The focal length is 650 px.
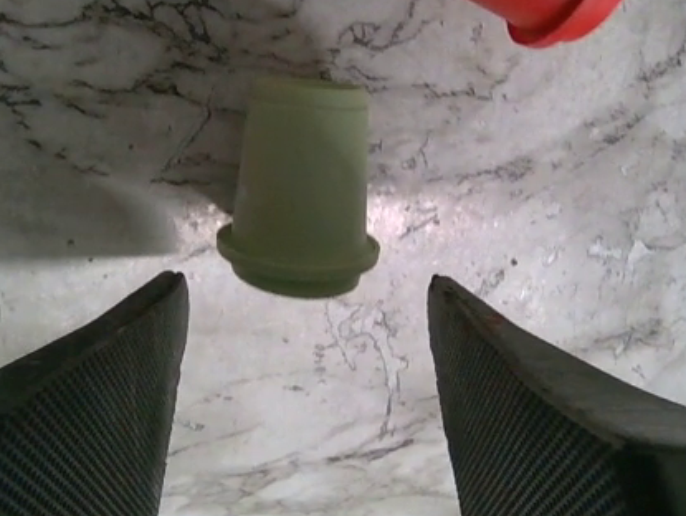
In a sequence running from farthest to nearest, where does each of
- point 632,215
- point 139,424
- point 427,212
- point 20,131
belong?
point 632,215, point 427,212, point 20,131, point 139,424

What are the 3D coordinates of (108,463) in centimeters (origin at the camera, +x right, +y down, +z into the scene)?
(-3.3, 2.9, 9.3)

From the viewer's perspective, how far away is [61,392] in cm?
8.0

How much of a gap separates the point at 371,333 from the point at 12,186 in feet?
0.345

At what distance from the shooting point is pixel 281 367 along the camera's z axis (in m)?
0.190

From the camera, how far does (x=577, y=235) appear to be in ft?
0.655

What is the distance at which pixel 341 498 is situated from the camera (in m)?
0.229

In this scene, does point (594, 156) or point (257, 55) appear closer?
point (257, 55)

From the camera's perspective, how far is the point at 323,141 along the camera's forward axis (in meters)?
0.129

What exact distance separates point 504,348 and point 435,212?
0.267 feet

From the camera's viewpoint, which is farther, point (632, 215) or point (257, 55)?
point (632, 215)

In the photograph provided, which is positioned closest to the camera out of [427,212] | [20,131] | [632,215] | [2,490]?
[2,490]

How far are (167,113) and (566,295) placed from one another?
0.138m

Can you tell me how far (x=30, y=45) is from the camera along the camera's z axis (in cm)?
12.5

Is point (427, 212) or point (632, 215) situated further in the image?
point (632, 215)

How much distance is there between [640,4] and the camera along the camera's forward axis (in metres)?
0.165

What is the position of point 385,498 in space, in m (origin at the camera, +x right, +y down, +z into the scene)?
(0.015, 0.085, 0.237)

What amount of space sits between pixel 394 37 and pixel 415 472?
153 millimetres

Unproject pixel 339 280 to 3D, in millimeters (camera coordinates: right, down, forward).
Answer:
(-1, 4, 136)

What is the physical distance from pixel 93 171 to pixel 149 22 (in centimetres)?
3.6

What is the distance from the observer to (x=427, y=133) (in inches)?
6.49

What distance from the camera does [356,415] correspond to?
0.210 metres
